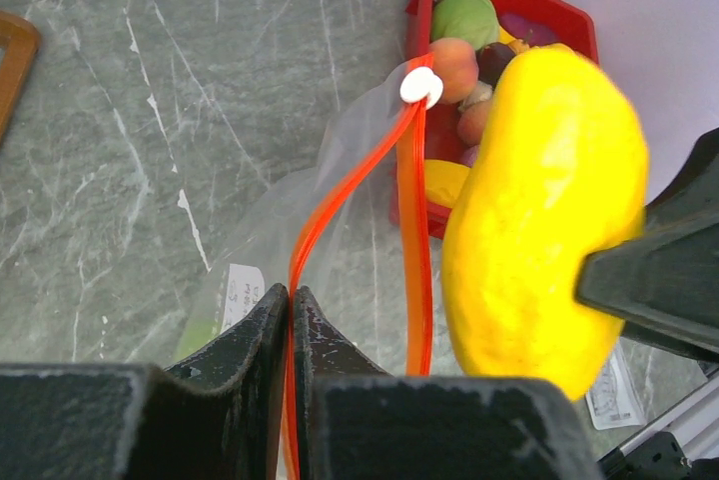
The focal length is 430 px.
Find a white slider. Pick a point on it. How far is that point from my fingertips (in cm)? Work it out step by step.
Where the fingertips would meet: pixel (289, 293), depth ≈ 14.9 cm
White slider: pixel (420, 87), depth ≈ 17.1 cm
Forward = object depth − fingertip depth = 17.1 − 14.9 = 2.2 cm
Right of the fingertips ≈ 5.1 cm
Down from the fingertips ≈ -7.9 cm
Total distance = √(forward² + right² + down²) = √(2.2² + 5.1² + (-7.9)²) = 9.7 cm
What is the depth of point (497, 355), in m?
0.136
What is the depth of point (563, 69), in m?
0.132
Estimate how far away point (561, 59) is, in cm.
13.4
